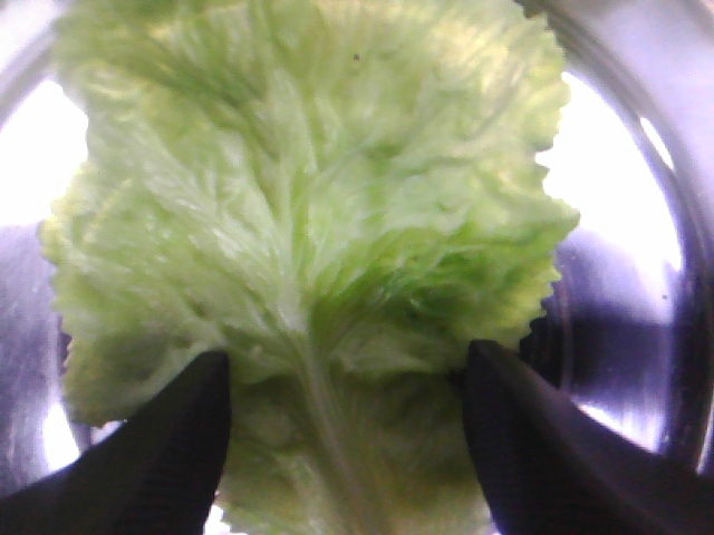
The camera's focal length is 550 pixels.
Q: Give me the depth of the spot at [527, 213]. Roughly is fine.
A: It's roughly 4 in from the lens.
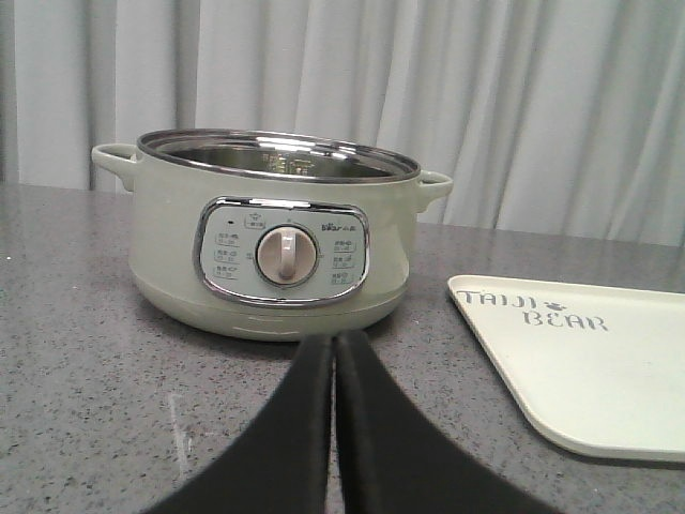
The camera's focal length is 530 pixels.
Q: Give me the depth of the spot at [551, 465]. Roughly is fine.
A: It's roughly 12 in from the lens.
